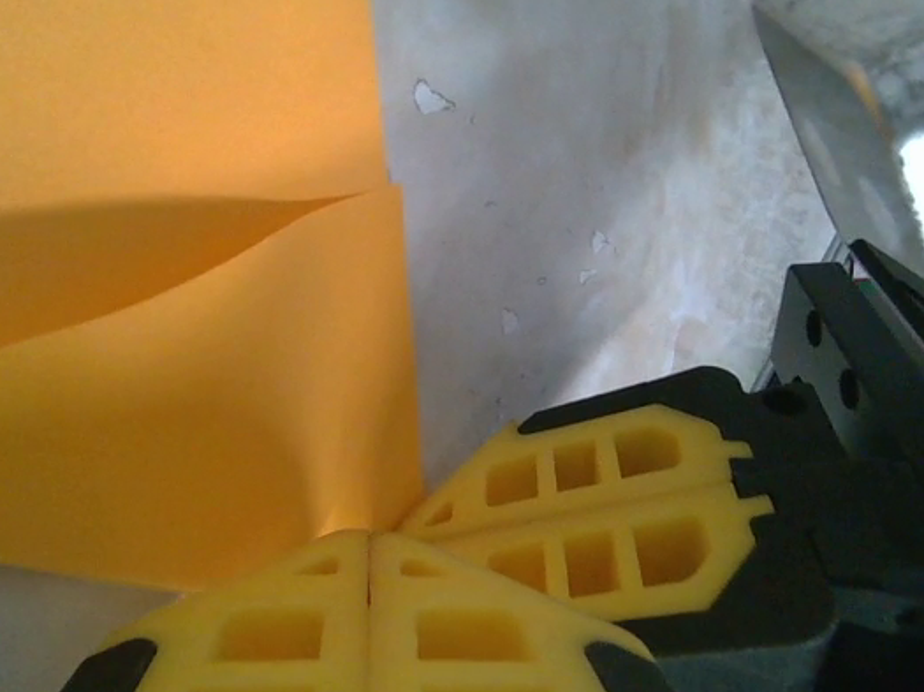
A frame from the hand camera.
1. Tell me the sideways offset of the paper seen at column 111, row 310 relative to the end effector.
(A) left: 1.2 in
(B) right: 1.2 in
A
